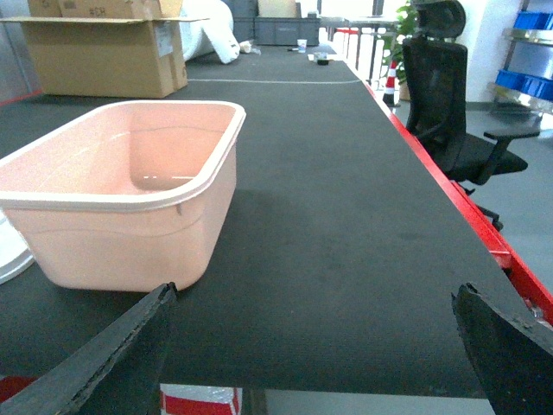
Estimate depth: the box at (130, 234). Use a full sentence. The distance between the camera and the box at (130, 234) comes out to 33.4 cm.
depth from camera for the black office chair at (449, 104)
Use a full sentence. The estimated depth of the black office chair at (449, 104) from the camera is 151.3 cm.
please estimate depth for the point at (34, 83)
Use a full sentence. The range from the camera to the point at (34, 83) is 133.0 cm.
i need the depth for the point at (244, 196)
Tell me briefly. The point at (244, 196) is at a depth of 61.0 cm.
Depth check: which is nearer the camera, the point at (402, 263) or the point at (116, 220)? Use a full sentence. From the camera's viewpoint, the closer of the point at (402, 263) and the point at (116, 220) is the point at (116, 220).
